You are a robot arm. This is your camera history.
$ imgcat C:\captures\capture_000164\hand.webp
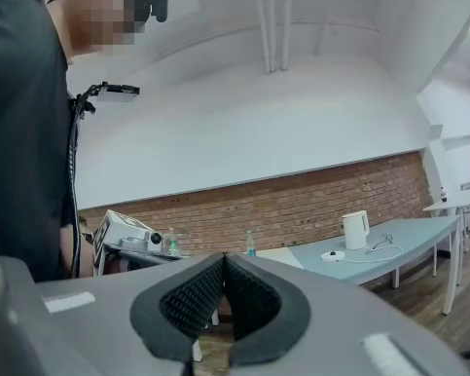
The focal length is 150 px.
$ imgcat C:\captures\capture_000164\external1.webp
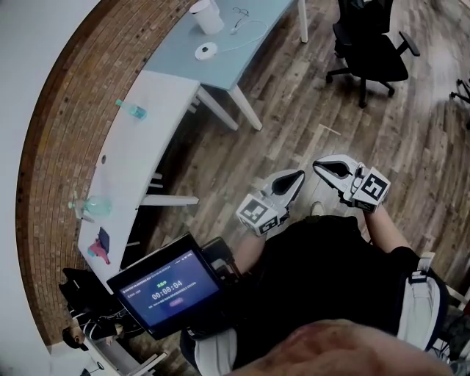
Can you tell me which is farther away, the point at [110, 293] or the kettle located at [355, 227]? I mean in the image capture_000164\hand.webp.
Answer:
kettle located at [355, 227]
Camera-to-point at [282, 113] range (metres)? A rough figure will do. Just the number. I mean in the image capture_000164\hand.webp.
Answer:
1.4
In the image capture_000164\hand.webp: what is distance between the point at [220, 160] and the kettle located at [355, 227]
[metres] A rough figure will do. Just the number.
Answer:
1.2
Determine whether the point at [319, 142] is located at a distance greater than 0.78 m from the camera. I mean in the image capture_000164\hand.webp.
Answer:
Yes
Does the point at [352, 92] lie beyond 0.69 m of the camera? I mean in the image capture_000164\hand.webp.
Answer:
Yes
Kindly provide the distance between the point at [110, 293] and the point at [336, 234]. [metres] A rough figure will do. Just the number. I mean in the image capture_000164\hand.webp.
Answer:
1.6
